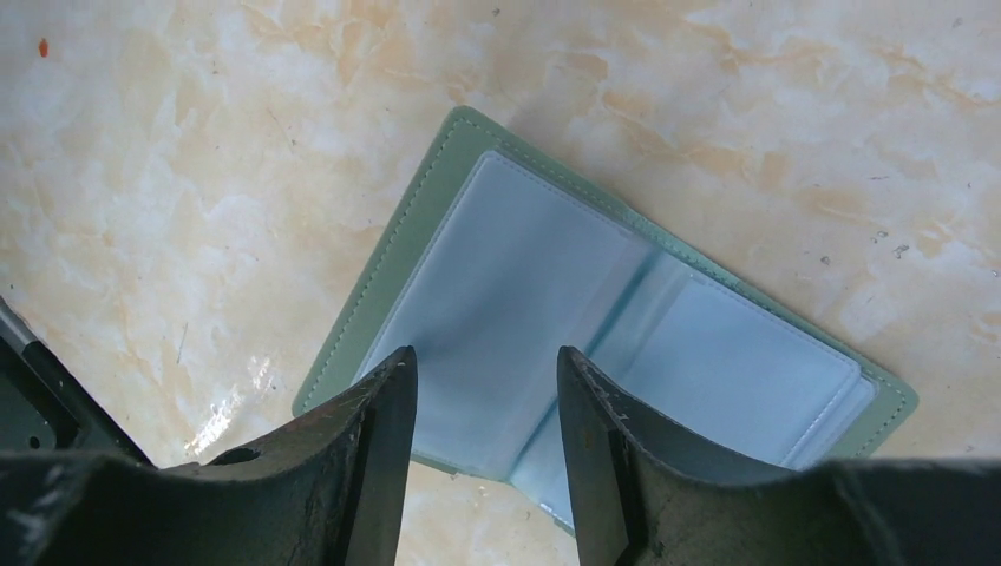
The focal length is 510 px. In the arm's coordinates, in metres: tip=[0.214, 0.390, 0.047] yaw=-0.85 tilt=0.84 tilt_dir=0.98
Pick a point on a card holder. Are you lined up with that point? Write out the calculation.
Card holder: pixel (661, 342)
Going straight down, the gripper lands at: (497, 350)
Gap right in the picture ≈ 0.049 m
Gap up in the picture ≈ 0.002 m
Picture right, in the arm's axes = (cos(yaw), sin(yaw)) = (cos(-0.85), sin(-0.85)) = (0.660, -0.751)
Picture up, in the arm's axes = (-sin(yaw), cos(yaw)) = (0.751, 0.660)
Move = gap right × picture right + gap up × picture up = 0.049 × (0.660, -0.751) + 0.002 × (0.751, 0.660) = (0.034, -0.035) m
New position = tip + move = (0.214, 0.390) + (0.034, -0.035) = (0.248, 0.355) m
Distance to move = √(0.034² + (-0.035)²) = 0.049 m
Lined up (within 0.02 m)? 0.049 ≥ 0.02, so no
